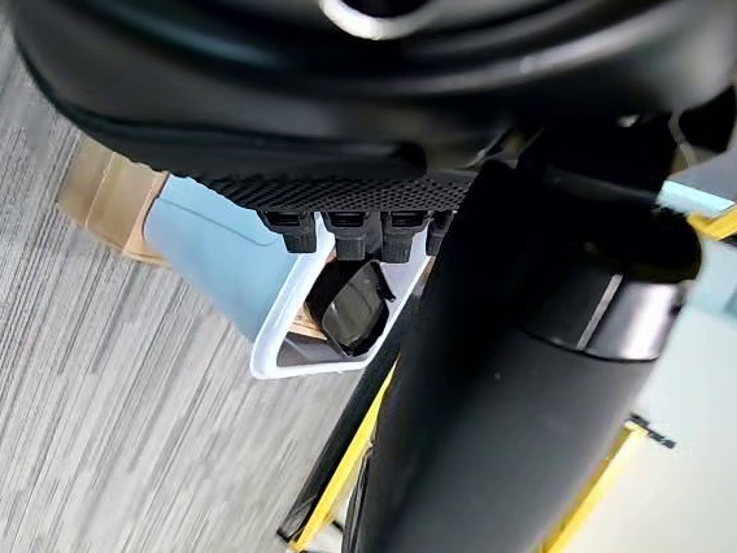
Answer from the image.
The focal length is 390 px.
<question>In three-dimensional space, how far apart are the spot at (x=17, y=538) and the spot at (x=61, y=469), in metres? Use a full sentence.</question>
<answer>Measured point to point, the spot at (x=17, y=538) and the spot at (x=61, y=469) are 0.181 metres apart.</answer>
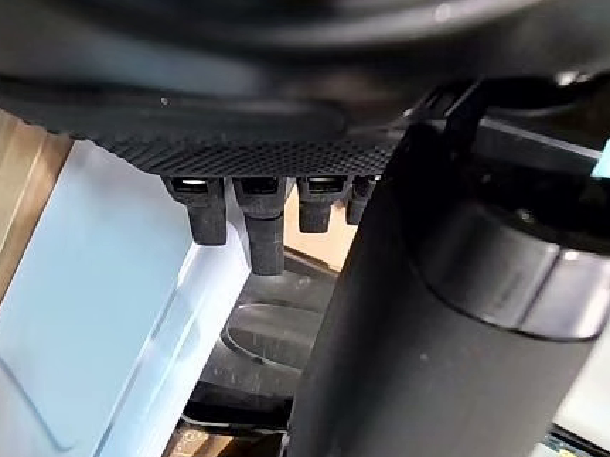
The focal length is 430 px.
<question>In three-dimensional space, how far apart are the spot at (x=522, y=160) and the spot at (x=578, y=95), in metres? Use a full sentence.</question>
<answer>Measured point to point, the spot at (x=522, y=160) and the spot at (x=578, y=95) are 0.010 metres apart.</answer>
